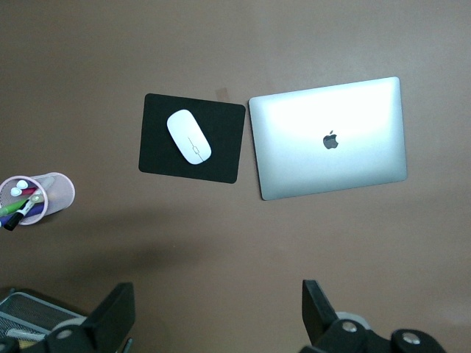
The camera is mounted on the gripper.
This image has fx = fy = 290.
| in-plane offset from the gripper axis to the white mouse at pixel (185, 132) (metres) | 0.093 to the left, 0.121 up |
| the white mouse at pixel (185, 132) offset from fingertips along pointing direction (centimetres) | 41.3 |
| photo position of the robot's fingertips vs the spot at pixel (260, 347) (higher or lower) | higher |
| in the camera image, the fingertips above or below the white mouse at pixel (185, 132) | below |
